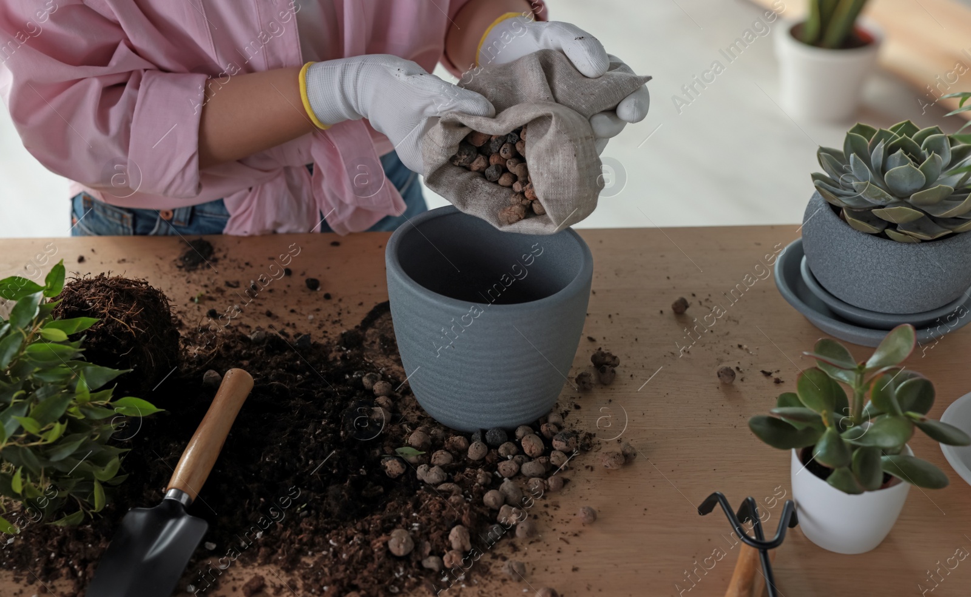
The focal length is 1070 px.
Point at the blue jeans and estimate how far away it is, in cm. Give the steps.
Pixel: (216, 213)
Opposite edges: (71, 227), (420, 192)
Size in the image = sqrt((420 - 71)^2 + (227 - 192)^2) = 351 px
Real size ≈ 33.4 cm
Distance from the camera = focal length * real size / size in the image = 1070 * 33.4 / 351 = 101.8 cm
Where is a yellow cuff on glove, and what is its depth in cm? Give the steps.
Pixel: (308, 100)
Opposite edges: (300, 69), (318, 127)
Size in the image = sqrt((318 - 300)^2 + (127 - 69)^2) = 61 px
Real size ≈ 5.1 cm
Distance from the camera = focal length * real size / size in the image = 1070 * 5.1 / 61 = 89.5 cm
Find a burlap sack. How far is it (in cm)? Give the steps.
Pixel: (546, 139)
Opposite edges: (449, 199), (627, 67)
Size in the image = sqrt((627 - 449)^2 + (199 - 67)^2) = 222 px
Real size ≈ 16.2 cm
Distance from the camera = focal length * real size / size in the image = 1070 * 16.2 / 222 = 78.1 cm
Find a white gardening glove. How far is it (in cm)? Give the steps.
Pixel: (388, 99)
Opposite edges: (306, 82), (494, 114)
Size in the image = sqrt((494 - 306)^2 + (114 - 82)^2) = 191 px
Real size ≈ 15.6 cm
Distance from the camera = focal length * real size / size in the image = 1070 * 15.6 / 191 = 87.4 cm
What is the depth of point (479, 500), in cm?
76.3
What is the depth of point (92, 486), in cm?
71.6
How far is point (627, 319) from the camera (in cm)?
92.3
